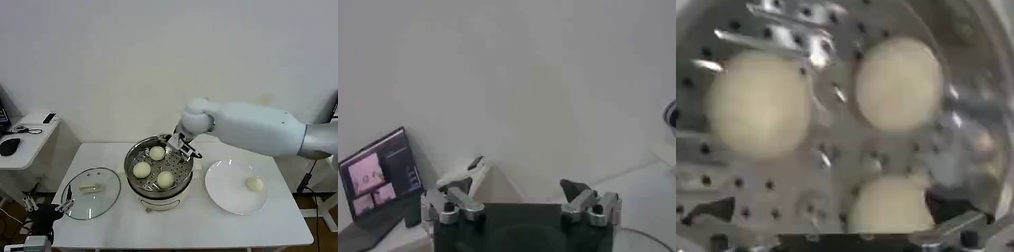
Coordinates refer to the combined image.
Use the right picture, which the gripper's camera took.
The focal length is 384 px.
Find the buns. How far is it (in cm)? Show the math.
Position in the image: (761, 103)
Opposite edges: (756, 158), (762, 53)
Span in pixels = sqrt((762 - 756)**2 + (158 - 53)**2) = 105 px
Real span ~ 7.0 cm
Distance = focal length * real span / span in pixels = 384 * 7.0 / 105 = 25.6 cm
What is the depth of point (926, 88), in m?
0.291
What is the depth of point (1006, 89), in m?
0.306
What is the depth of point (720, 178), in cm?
28.6
